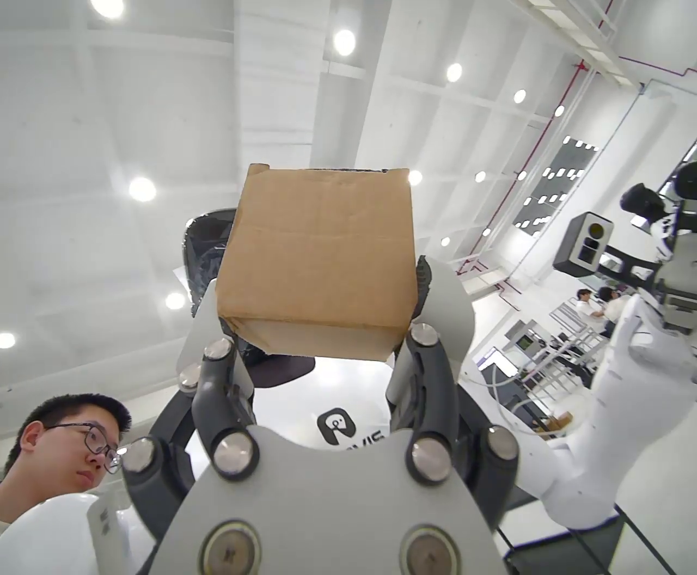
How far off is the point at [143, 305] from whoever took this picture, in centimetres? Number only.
389.2
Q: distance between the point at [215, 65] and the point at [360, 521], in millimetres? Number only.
4199
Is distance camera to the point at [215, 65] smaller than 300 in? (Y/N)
Y
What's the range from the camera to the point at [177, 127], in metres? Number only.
3.152
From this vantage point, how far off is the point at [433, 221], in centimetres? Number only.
589.1
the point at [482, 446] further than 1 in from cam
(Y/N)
Y
